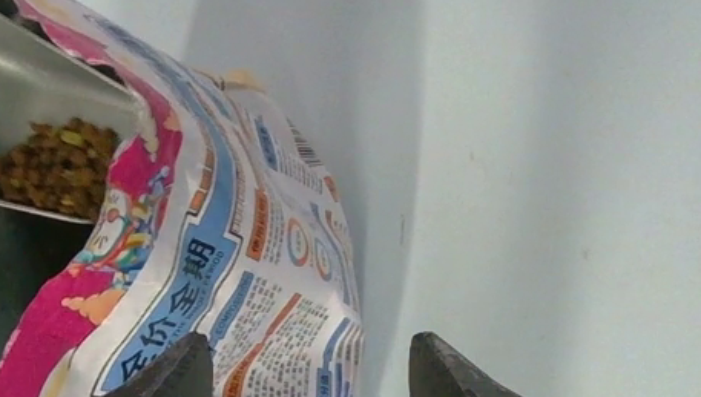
What depth would a depth sensor at the camera report for point (189, 376)? [millimetres] Depth: 118 millimeters.
Guess how far point (37, 3) is from the lens. [millimetres] Maybe 241 millimeters.
I'd like the distance from the camera to point (203, 112). [millimetres] About 267 millimeters from the camera.
What's the z-distance of point (648, 104) from the camera? [millimetres] 554 millimeters or so.
Can you tell me which is farther away, point (68, 138) or point (112, 46)? Point (68, 138), I'd say.
What's the distance from my viewpoint to point (457, 118)? [millimetres] 568 millimeters, roughly.
I want to know how far point (457, 118) is from point (203, 112). [millimetres] It comes to 337 millimeters.
Not the pixel distance, the real one: how far is point (648, 104) from point (112, 46)? [millimetres] Roughly 451 millimeters.
